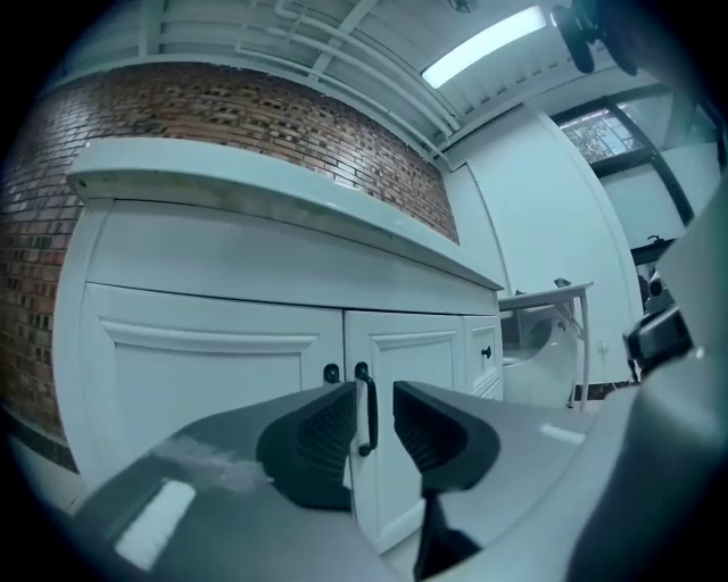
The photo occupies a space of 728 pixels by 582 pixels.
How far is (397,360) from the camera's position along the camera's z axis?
0.761 feet

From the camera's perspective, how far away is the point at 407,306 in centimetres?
26.3

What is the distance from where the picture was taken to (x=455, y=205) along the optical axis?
1.848 m

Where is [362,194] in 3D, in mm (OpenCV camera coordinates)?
(-6, -124, 199)

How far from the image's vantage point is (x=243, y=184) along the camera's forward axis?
12.1 centimetres

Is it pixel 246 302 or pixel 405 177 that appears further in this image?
pixel 405 177

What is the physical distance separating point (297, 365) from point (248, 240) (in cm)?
13.7

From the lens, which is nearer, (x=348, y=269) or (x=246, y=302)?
(x=246, y=302)

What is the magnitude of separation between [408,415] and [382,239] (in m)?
0.209

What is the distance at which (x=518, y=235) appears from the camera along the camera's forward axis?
4.203 feet

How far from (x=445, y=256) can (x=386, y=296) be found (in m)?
0.150

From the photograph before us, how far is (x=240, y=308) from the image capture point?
0.457 ft

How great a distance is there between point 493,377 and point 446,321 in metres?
0.370

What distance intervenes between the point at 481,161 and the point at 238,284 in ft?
8.604

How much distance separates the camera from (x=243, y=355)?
0.134 m

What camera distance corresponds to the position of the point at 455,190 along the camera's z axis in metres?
1.850

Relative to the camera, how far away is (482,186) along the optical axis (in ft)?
5.151

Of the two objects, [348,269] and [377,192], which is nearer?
[348,269]

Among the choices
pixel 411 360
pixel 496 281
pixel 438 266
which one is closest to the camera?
pixel 411 360

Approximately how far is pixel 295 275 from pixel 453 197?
2.385 meters

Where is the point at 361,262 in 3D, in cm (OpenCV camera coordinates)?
(-0.7, -4.1, 22.6)

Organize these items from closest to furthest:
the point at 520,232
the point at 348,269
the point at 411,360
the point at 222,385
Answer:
1. the point at 222,385
2. the point at 348,269
3. the point at 411,360
4. the point at 520,232

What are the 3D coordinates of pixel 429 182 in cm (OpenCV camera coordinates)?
(68.0, -120.4, 161.8)
